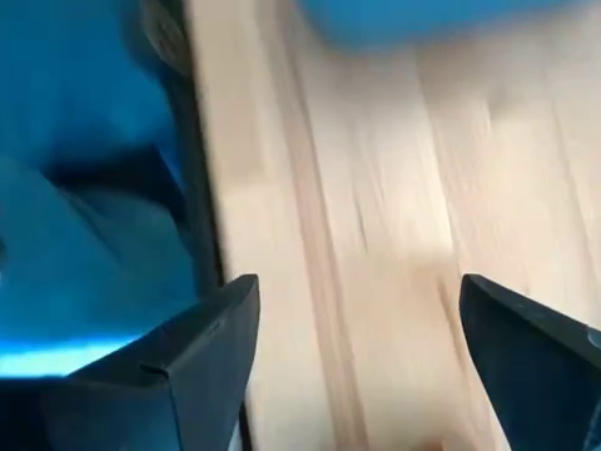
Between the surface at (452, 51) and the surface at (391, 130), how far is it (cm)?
Approx. 8.0cm.
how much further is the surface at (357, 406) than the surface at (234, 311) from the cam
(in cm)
Approx. 23.2cm.
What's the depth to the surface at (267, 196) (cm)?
Approx. 34.6cm.
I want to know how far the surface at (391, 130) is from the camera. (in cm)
Approx. 32.4cm.
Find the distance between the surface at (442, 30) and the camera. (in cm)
Approx. 31.3cm.
